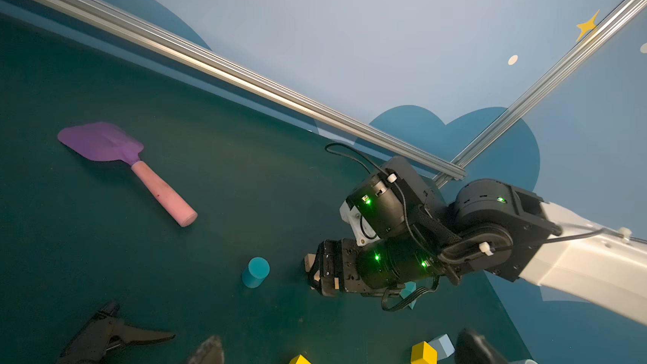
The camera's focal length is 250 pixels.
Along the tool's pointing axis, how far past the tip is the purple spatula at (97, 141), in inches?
About 10.6 in.
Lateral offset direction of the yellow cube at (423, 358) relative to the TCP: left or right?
My answer: right.
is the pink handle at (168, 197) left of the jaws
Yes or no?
yes
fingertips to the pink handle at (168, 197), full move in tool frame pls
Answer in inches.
It's 8.7 in left, 2.4 in down and 9.6 in forward in the gripper's frame.
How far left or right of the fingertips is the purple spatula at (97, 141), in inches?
Best guess: 12.1 in left.
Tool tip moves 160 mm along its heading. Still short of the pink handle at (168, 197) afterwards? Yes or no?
yes
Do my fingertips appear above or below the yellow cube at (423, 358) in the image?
The fingertips appear above the yellow cube at (423, 358) in the image.
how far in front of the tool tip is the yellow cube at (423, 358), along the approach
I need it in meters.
Still 0.202 m.
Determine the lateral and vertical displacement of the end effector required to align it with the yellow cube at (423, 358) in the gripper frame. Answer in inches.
The in-plane displacement from the gripper axis to the yellow cube at (423, 358) amounts to 5.6 in right and 12.6 in down.
